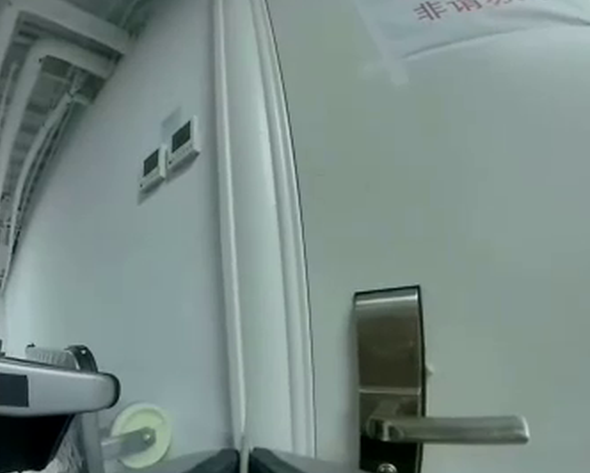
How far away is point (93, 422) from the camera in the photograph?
0.785ft

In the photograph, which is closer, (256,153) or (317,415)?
(317,415)

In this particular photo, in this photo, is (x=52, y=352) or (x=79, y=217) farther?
(x=79, y=217)

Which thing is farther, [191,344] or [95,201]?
[95,201]

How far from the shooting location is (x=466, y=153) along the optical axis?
0.279 m

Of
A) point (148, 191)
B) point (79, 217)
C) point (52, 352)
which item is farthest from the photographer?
point (79, 217)

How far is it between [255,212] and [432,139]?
0.767 ft

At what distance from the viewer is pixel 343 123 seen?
36.1 cm

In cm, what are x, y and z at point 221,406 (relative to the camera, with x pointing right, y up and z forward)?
(-11.0, -26.0, 34.6)

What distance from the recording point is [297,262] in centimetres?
34.4

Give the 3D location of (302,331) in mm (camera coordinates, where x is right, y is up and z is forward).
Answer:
(12, -115, 316)

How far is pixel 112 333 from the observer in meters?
0.566

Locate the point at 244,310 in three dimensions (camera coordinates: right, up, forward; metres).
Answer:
(-0.066, -0.096, 0.340)

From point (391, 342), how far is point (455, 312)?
0.070m

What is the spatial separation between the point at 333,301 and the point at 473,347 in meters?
0.157

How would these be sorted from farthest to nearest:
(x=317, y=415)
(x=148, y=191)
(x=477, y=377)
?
(x=148, y=191) → (x=317, y=415) → (x=477, y=377)

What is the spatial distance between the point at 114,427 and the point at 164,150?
1.855ft

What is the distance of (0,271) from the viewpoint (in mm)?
2569

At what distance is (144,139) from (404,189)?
25.33 inches

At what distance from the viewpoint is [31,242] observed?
5.380 feet

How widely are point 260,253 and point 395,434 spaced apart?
0.858ft

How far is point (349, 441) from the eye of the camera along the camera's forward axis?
0.828 ft

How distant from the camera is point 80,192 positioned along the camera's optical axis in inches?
35.69
